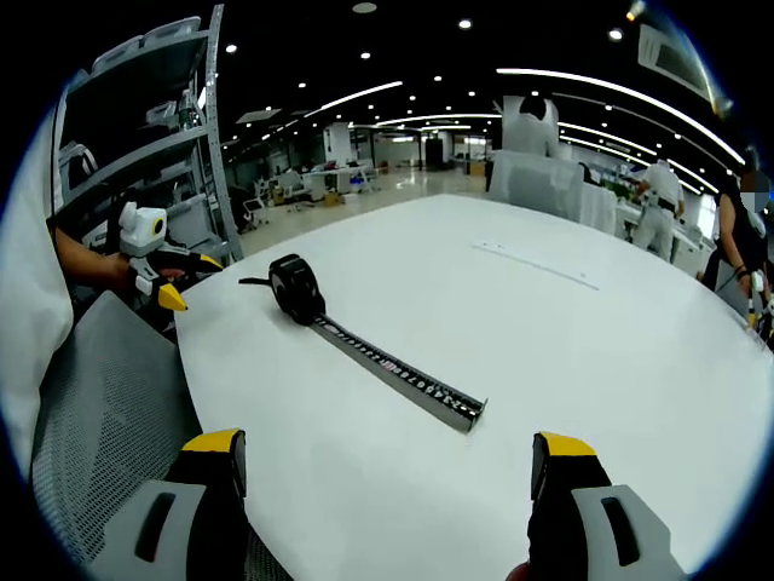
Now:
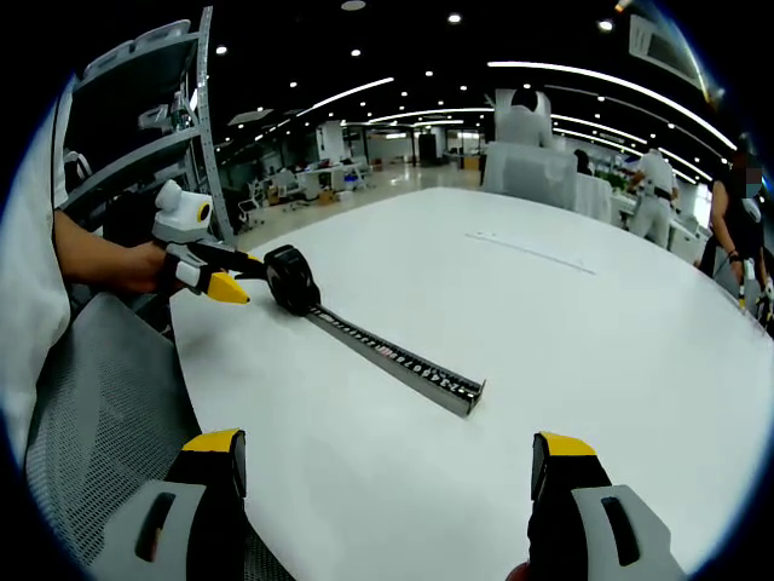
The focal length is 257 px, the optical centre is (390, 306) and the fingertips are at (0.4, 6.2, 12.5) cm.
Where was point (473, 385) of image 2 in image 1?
[475, 403]
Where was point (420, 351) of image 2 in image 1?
[422, 368]
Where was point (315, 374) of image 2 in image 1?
[319, 385]
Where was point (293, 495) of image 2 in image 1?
[295, 502]
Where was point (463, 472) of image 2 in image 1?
[463, 486]
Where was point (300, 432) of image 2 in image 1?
[302, 438]
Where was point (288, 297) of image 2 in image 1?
[293, 306]
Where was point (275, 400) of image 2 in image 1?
[278, 408]
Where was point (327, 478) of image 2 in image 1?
[329, 486]
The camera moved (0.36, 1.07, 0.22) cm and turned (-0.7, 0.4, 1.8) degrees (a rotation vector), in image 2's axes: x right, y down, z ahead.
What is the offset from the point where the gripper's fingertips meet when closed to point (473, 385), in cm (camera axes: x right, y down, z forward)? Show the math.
Same point in image 1: (475, 403)
Lens distortion: too large to triangulate
Depth ≈ 20.2 cm
Right of the camera ≈ 7.1 cm
Down from the camera ≈ 6.6 cm
Offset = (right, down, depth) - fingertips = (7.1, 6.6, 20.2) - (0.4, 6.2, 12.5) = (6.7, 0.4, 7.7) cm
If I closed now, would that point be between the fingertips? no
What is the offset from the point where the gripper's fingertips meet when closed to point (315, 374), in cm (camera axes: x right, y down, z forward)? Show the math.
Same point in image 1: (319, 385)
Lens distortion: too large to triangulate
Depth ≈ 23.8 cm
Right of the camera ≈ -7.4 cm
Down from the camera ≈ 6.6 cm
Offset = (right, down, depth) - fingertips = (-7.4, 6.6, 23.8) - (0.4, 6.2, 12.5) = (-7.8, 0.4, 11.3) cm
If I closed now, would that point be between the fingertips? no
